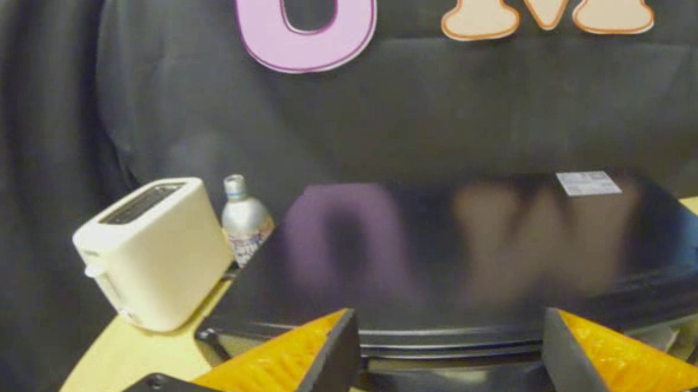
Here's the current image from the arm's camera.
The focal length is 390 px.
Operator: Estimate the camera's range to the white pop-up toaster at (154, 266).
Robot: 416 millimeters
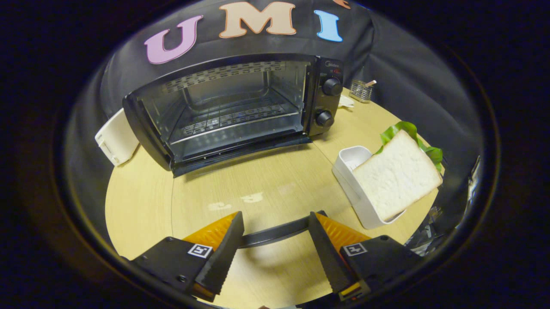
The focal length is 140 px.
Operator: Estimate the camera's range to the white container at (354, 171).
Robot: 192 millimeters
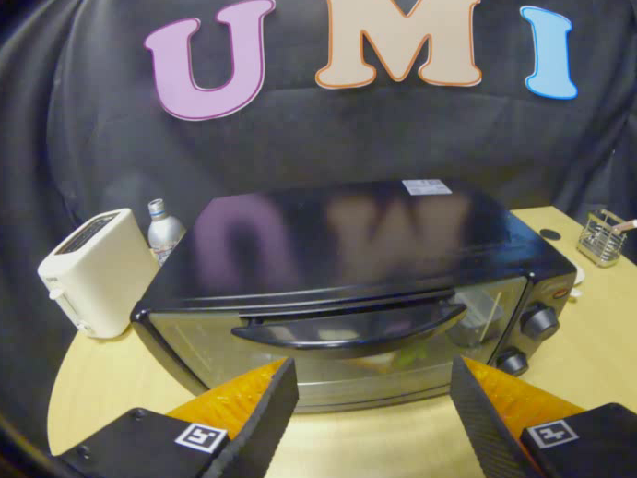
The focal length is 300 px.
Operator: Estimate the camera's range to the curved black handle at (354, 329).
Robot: 156 millimeters
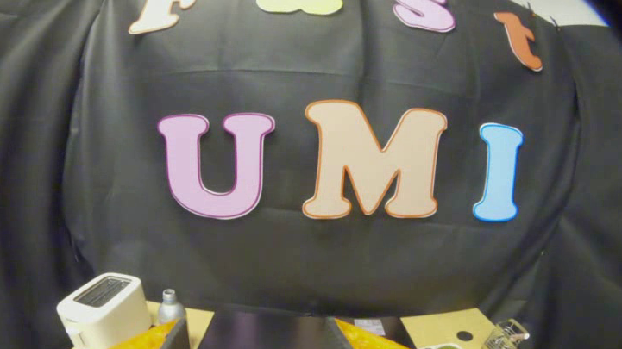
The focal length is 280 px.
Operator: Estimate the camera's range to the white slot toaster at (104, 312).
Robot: 344 millimeters
